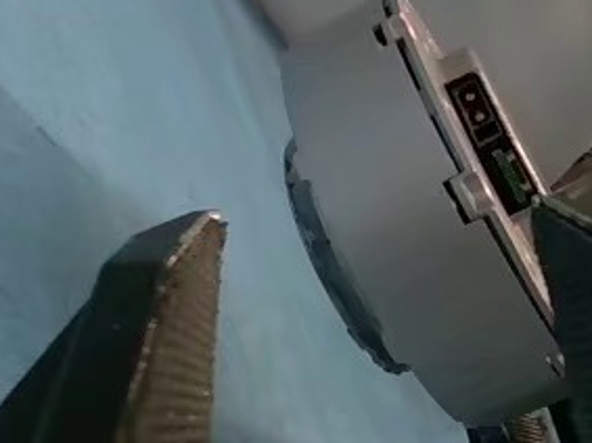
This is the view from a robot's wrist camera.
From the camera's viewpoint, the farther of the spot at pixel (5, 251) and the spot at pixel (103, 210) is the spot at pixel (103, 210).
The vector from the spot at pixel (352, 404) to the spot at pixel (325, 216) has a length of 31 cm.
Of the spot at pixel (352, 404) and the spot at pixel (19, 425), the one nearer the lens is the spot at pixel (19, 425).
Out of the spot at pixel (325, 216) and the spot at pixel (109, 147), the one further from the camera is the spot at pixel (109, 147).
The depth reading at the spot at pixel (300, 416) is 33 cm.
